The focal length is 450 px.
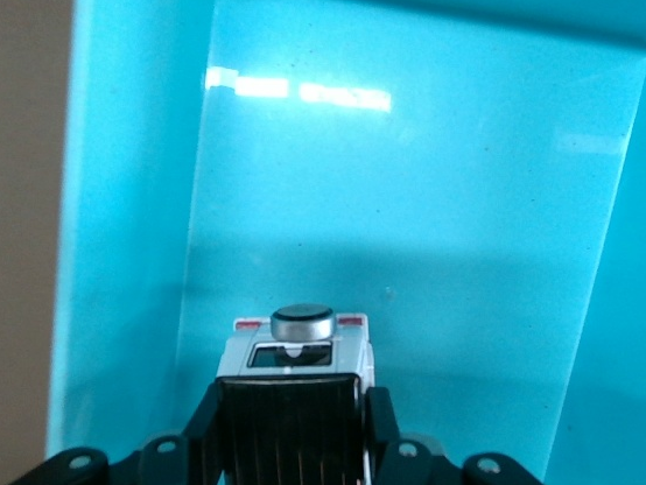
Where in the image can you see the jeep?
[294,358]

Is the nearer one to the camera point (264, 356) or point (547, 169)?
point (264, 356)

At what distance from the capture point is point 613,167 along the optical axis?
9.09 inches

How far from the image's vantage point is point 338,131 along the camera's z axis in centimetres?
22.7

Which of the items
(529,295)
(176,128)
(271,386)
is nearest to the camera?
(271,386)

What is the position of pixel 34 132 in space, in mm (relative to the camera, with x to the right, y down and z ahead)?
(-145, -55, 228)

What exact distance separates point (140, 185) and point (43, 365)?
0.14 meters

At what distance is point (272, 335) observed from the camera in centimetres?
15.3

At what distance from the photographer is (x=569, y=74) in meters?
0.22

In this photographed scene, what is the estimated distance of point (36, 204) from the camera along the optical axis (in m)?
0.23

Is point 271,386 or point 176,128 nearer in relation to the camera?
point 271,386

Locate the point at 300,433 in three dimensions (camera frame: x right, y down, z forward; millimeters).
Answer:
(-7, 58, 137)

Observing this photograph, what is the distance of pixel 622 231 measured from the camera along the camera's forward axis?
223 mm

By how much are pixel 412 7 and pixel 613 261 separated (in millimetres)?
162

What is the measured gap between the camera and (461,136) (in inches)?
8.99

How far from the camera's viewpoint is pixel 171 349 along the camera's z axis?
0.23 meters

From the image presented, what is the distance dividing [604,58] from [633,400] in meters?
0.17

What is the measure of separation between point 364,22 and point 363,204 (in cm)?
8.9
